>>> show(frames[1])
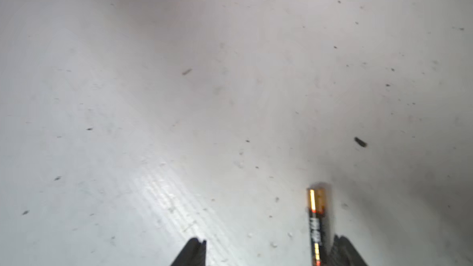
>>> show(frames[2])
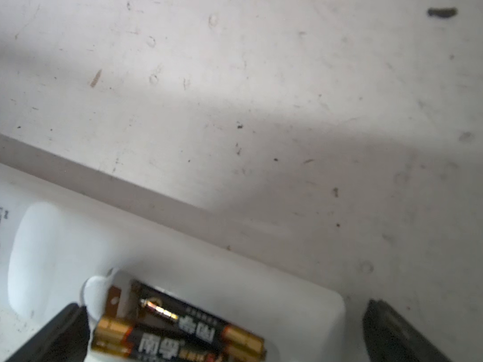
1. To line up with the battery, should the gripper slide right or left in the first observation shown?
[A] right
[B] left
A
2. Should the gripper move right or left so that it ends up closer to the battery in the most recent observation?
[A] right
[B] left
B
